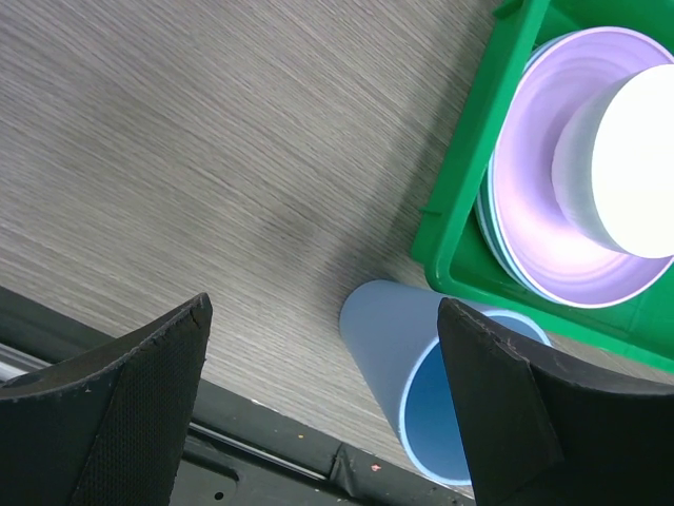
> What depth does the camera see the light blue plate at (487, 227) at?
11.3 in
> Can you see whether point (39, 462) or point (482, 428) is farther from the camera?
Point (482, 428)
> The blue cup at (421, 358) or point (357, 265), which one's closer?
The blue cup at (421, 358)
